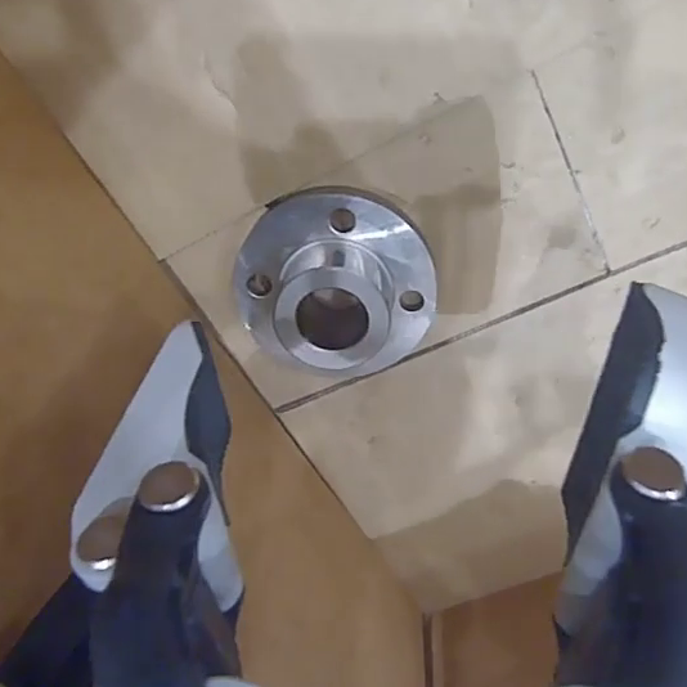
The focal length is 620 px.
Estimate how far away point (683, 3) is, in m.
0.139
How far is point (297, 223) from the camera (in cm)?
16.1
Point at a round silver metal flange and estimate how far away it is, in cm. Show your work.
Location: (333, 281)
Edges: (238, 251), (435, 310)
Apparent size = √((435 − 238)² + (310 − 251)²) = 206 px
Real size ≈ 5.5 cm
Depth = focal length × real size / apparent size = 620 × 5.5 / 206 = 16.6 cm
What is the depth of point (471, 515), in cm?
21.8
